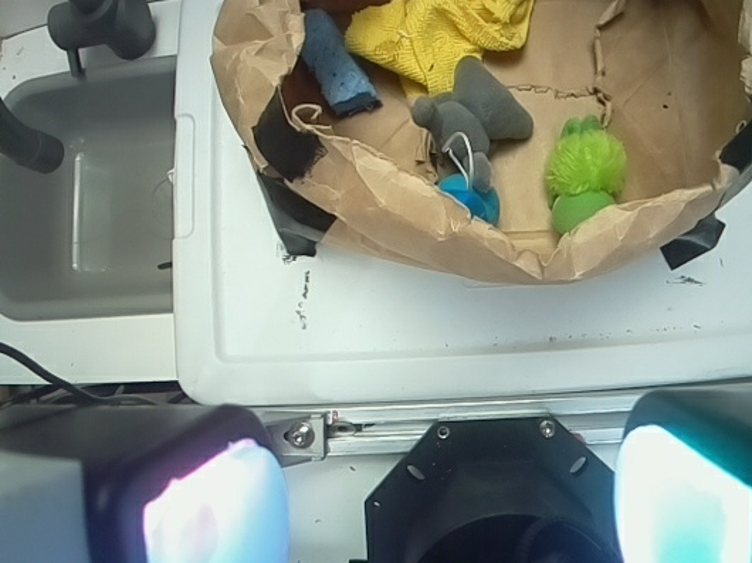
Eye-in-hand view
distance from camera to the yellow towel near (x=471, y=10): 26.5 cm
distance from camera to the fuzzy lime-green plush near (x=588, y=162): 24.7 cm
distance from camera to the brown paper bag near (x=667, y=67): 28.5 cm
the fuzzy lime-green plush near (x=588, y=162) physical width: 4.0 cm
